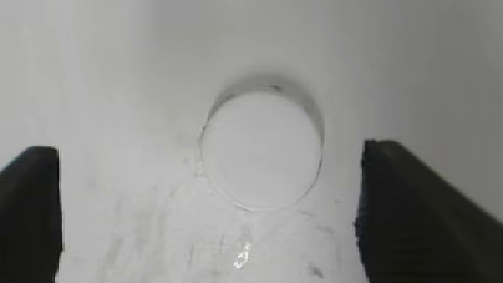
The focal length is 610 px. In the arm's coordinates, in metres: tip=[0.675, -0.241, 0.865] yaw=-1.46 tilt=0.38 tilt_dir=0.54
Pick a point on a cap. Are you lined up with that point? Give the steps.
Cap: at (262, 151)
Spot straight below the gripper: (246, 118)
Gap right in the image ≈ 0.005 m
Gap up in the image ≈ -0.011 m
Image right, in the arm's axes = (cos(yaw), sin(yaw)) = (cos(-1.46), sin(-1.46)) = (0.111, -0.994)
Image up, in the arm's axes = (-sin(yaw), cos(yaw)) = (0.994, 0.111)
Move = gap right * image right + gap up * image up = 0.005 * (0.111, -0.994) + (-0.011) * (0.994, 0.111) = (-0.010, -0.006) m
Target = tip + move = (0.675, -0.241) + (-0.010, -0.006) = (0.665, -0.247) m
Distance to move = sqrt((-0.010)^2 + (-0.006)^2) = 0.012 m
Lined up (within 0.02 m)? 0.012 < 0.02, so yes
